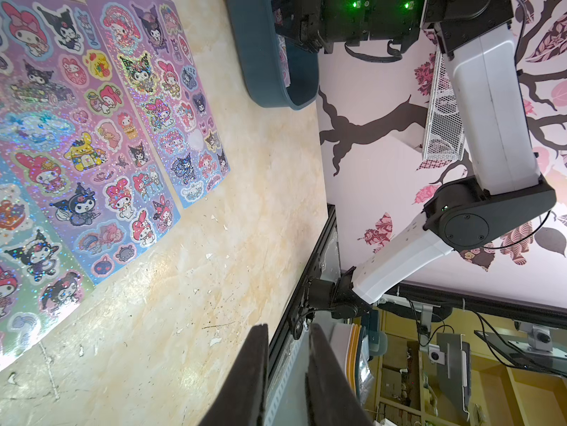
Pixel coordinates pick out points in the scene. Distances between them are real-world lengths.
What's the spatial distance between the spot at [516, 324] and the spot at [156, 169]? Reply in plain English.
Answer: My estimate is 102.7 cm.
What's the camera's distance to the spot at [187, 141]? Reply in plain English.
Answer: 24.2 cm or so.
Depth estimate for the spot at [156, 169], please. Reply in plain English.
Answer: Roughly 21.6 cm from the viewpoint.
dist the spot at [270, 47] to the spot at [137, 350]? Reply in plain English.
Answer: I'd say 32.5 cm.
